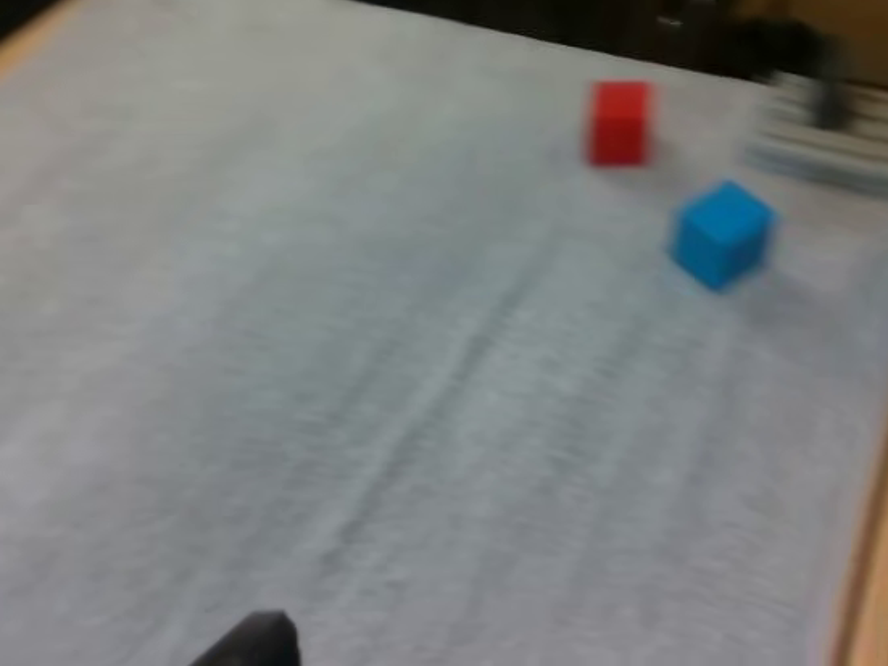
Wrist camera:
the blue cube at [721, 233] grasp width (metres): 0.049
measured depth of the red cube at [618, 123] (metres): 0.534
